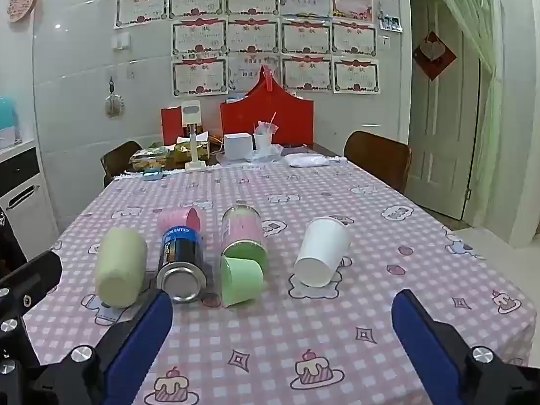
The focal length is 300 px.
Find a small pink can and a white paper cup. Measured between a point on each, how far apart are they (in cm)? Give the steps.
Small pink can: at (242, 237), depth ≈ 40.0 cm
White paper cup: at (326, 239), depth ≈ 40.8 cm
Difference across the image ≈ 11.4 cm
Depth difference = 40.8 - 40.0 = 0.8 cm
Straight-line distance = √(difference across the image² + depth difference²) = √(11.4² + 0.8²) = 11.4 cm
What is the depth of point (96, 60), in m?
1.163
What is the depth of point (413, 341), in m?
0.091
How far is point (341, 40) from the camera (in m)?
1.388
